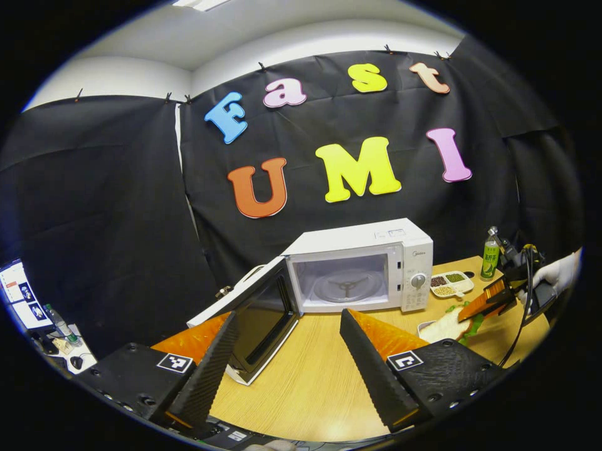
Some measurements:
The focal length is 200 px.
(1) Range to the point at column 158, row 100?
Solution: Roughly 70.8 centimeters
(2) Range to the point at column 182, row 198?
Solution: Roughly 88.7 centimeters
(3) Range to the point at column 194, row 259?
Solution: Roughly 91.1 centimeters
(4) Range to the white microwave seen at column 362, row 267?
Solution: Roughly 65.1 centimeters
